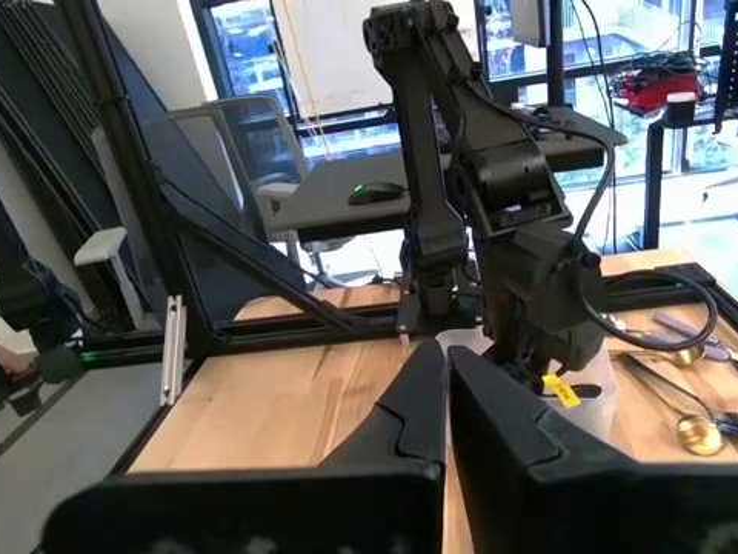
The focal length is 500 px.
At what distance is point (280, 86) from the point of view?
339.1 centimetres

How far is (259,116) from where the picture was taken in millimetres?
2118

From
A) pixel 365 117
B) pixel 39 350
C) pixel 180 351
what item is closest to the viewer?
pixel 180 351

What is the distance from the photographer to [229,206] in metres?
2.183

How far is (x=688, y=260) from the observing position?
72.0 cm

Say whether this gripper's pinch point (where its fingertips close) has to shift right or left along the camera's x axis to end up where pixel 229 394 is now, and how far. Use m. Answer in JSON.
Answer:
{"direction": "left", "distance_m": 0.202}

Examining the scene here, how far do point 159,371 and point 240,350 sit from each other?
0.125m

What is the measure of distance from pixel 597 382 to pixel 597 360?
0.030m

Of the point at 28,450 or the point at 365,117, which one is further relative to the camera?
the point at 365,117

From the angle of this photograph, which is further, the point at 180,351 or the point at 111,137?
the point at 180,351

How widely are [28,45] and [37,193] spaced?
72.1 centimetres

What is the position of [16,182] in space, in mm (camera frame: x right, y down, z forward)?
(-1845, -496, 2744)

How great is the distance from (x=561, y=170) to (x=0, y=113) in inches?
105.40

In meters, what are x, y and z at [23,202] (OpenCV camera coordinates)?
(-1.828, -0.397, 2.777)

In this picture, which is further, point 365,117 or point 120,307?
point 365,117

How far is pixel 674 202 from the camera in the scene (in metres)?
3.036

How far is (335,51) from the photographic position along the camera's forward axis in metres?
3.023

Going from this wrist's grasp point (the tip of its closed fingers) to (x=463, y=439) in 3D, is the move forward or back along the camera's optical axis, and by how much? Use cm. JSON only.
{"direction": "back", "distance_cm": 2.3}

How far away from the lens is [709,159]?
3142mm

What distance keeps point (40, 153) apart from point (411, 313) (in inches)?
102.35

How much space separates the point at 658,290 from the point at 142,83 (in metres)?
3.196

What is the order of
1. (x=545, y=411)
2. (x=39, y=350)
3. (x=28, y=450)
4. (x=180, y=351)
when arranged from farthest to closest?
(x=28, y=450), (x=39, y=350), (x=180, y=351), (x=545, y=411)

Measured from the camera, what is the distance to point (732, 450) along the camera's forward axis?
42.7cm

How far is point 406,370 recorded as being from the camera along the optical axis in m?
0.089

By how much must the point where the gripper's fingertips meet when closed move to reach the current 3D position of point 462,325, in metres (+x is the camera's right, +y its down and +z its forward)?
(0.110, 0.048, 0.571)

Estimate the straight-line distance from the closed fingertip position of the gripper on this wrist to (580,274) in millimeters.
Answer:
279

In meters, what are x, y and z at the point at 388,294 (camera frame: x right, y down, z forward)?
(0.034, 0.029, 0.828)
